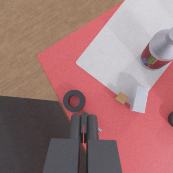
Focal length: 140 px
### Which of the two, pixel 163,90 or the bottle at 164,48, is further from the camera? Tell me briefly.
Of the pair pixel 163,90 and the bottle at 164,48, the one farther out is pixel 163,90.

### Is distance camera to the block at 121,98 smaller than 70cm? (yes/no)
yes

### Please verify whether the lens is less than 90cm from pixel 67,12. (yes/no)
no

